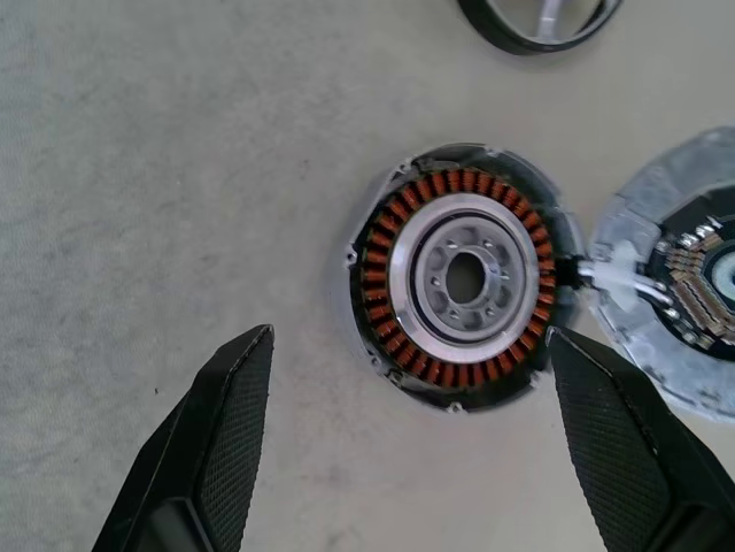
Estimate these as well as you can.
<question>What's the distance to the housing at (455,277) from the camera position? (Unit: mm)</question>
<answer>165 mm</answer>
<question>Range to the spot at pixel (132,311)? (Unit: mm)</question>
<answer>138 mm</answer>
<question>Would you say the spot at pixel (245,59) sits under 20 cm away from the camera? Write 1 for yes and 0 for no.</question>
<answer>1</answer>
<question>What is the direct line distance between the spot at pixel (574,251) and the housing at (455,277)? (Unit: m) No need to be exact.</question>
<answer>0.05 m</answer>
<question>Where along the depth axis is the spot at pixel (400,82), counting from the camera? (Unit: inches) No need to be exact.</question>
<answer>7 in</answer>
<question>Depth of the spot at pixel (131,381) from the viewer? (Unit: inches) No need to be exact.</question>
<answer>5 in</answer>
